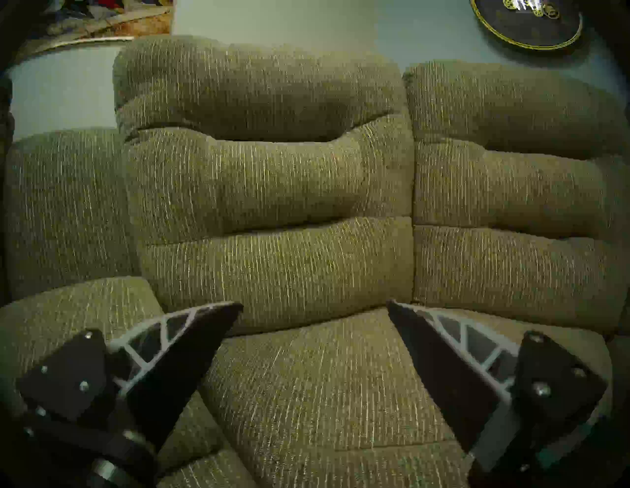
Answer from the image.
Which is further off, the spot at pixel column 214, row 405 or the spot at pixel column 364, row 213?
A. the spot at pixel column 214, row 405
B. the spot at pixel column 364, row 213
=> B.
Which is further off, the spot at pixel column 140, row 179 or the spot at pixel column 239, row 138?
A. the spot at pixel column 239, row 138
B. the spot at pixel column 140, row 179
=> A.
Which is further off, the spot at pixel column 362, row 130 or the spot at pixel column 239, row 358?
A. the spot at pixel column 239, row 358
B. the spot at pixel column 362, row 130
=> B.
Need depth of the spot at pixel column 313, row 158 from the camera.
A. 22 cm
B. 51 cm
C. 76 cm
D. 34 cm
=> B.
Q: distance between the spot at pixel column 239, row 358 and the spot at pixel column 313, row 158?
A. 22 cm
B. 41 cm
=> B.
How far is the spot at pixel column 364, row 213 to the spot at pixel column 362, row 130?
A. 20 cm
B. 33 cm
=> A.
